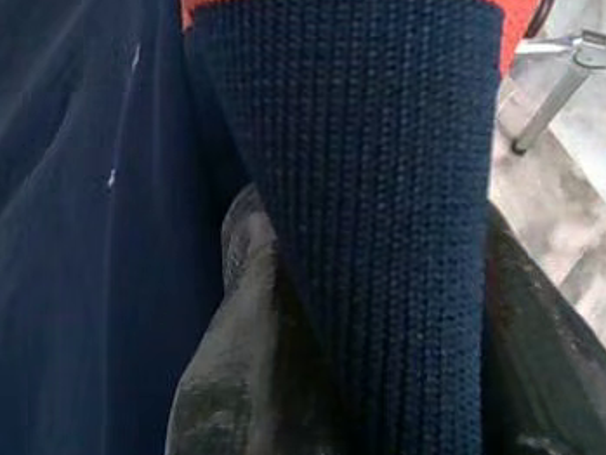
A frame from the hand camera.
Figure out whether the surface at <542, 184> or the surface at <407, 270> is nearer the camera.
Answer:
surface at <407, 270>
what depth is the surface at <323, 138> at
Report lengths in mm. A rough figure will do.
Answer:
58
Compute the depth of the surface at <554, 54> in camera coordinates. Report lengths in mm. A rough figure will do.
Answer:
908
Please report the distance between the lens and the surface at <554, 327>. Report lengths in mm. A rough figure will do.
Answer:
67
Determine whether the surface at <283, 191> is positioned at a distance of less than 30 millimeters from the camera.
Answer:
No.
